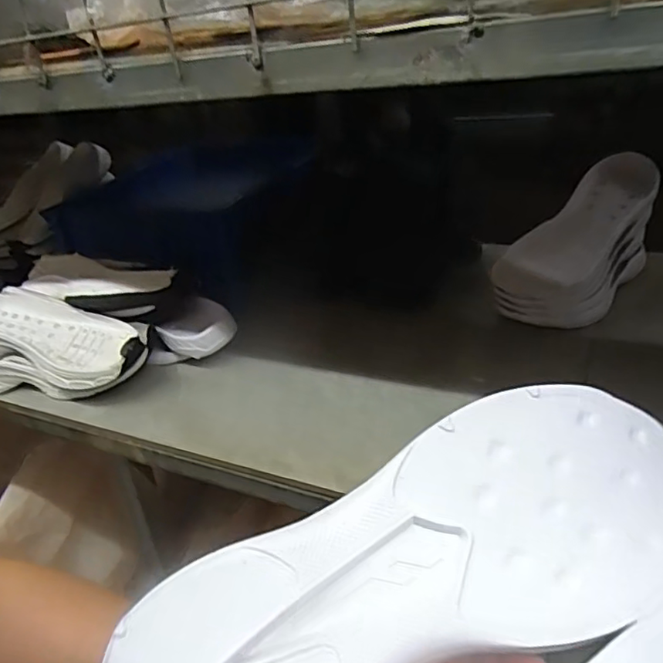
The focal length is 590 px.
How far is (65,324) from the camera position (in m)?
0.783

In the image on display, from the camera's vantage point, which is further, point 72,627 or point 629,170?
point 629,170

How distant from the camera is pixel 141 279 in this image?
74.3 centimetres

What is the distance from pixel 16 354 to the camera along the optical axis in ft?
2.446

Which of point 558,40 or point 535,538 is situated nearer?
point 535,538

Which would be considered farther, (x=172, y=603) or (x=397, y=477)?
(x=397, y=477)

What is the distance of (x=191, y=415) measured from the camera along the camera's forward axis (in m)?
0.688

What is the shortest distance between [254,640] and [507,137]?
1.811 m

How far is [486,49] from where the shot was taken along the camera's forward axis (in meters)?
0.322

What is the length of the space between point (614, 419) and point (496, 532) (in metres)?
0.089

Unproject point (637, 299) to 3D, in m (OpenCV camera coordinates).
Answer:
(0.414, -0.043, 0.814)

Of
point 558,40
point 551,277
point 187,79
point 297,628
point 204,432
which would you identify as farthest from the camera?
point 551,277

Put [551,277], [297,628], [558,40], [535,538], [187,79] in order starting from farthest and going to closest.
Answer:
[551,277] → [187,79] → [558,40] → [535,538] → [297,628]

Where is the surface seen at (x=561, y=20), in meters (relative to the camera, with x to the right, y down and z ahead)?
(0.115, -0.156, 0.301)

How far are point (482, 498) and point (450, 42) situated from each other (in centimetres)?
23.9

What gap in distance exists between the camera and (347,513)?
26.8 centimetres

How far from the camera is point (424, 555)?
0.265 metres

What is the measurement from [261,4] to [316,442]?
418 millimetres

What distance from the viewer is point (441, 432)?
0.927 ft

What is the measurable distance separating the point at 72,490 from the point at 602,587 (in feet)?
4.064

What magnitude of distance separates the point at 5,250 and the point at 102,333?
542 mm

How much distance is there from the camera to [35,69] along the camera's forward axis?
47.1 cm

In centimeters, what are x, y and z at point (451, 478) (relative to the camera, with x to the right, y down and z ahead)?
(5.5, 6.9, 27.6)
